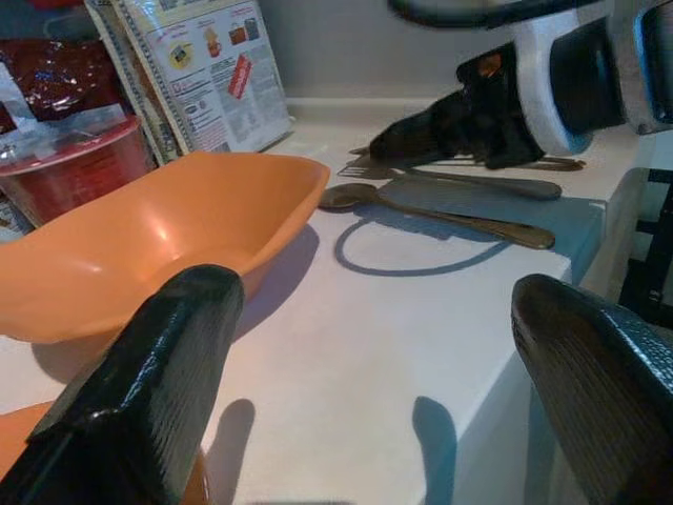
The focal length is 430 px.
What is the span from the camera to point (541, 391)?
90mm

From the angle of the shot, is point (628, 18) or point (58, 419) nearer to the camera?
point (58, 419)

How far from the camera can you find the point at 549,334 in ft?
0.276

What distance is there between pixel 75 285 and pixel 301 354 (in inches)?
6.03

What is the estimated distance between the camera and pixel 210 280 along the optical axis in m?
0.089

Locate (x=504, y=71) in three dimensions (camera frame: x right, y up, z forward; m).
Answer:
(0.083, 0.090, 0.215)

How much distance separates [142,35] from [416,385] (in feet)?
1.210

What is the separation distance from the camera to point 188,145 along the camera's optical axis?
1.391 feet

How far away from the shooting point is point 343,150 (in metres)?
0.442

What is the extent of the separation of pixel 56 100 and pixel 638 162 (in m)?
0.503

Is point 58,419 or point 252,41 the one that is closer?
point 58,419

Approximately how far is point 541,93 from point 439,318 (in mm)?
116

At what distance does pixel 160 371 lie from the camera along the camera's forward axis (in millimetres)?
63

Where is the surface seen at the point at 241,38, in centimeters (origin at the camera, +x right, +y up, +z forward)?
(-9.8, 21.5, 43.4)

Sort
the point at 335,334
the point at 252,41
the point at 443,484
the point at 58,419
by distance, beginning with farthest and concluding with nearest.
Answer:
the point at 252,41
the point at 335,334
the point at 443,484
the point at 58,419

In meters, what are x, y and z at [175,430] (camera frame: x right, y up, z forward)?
(-0.026, -0.029, 0.068)

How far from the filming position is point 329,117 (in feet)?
1.628

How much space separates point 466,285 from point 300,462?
0.124 meters

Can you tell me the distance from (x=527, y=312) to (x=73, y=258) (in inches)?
10.90

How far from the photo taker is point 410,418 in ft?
0.566

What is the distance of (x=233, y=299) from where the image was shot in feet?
0.323

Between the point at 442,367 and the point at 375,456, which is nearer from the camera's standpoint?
the point at 375,456

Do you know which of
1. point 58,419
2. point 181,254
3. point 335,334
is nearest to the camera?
point 58,419
